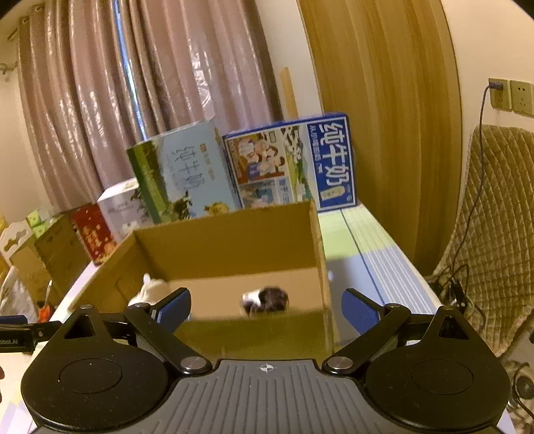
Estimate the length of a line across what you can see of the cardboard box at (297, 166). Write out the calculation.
Actual size ≈ 27.6 cm
Opposite edges: (235, 177), (353, 158)
Apparent size = sqrt((353 - 235)^2 + (177 - 158)^2) = 120 px
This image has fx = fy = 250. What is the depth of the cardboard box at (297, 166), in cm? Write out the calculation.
Distance = focal length * actual size / apparent size = 250 * 27.6 / 120 = 57.5 cm
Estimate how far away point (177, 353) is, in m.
0.06
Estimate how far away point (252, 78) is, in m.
1.21
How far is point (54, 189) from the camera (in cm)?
140.6
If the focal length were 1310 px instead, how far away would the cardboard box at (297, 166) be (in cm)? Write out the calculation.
Distance = focal length * actual size / apparent size = 1310 * 27.6 / 120 = 301.3 cm
